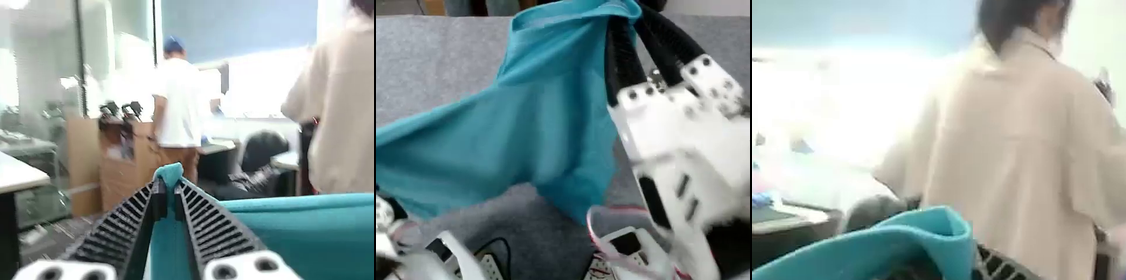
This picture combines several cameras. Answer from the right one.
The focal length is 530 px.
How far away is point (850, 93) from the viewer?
267.0 cm

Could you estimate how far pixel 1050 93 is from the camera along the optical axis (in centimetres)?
93.7

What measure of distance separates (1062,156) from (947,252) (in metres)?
0.841

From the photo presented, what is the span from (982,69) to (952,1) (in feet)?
4.980

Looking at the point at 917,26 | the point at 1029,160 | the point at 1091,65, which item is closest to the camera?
the point at 1029,160

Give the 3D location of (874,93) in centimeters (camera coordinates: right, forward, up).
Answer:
(-31.0, 261.7, 22.7)

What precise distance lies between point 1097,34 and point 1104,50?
71 millimetres

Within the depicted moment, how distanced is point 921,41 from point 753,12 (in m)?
0.998

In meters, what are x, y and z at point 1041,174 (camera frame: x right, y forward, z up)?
(0.180, 0.924, -0.061)

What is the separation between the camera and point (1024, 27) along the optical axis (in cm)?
101.9

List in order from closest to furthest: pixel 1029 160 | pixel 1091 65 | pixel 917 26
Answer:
1. pixel 1029 160
2. pixel 1091 65
3. pixel 917 26

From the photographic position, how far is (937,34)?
2481 millimetres

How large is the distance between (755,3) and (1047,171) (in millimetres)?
2420

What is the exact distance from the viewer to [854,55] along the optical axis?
2.670m

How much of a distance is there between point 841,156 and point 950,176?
1.751m

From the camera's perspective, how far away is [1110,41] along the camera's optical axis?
200.8 cm

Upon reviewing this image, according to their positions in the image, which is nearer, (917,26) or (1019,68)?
(1019,68)

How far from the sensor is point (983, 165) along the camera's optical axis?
0.977 m

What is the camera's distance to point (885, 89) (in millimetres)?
2590

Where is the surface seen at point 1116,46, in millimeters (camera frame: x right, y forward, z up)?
(679, 1998, 363)

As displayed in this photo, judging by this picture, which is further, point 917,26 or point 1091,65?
point 917,26

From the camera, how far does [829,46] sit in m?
2.730

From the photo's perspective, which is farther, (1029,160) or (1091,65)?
(1091,65)
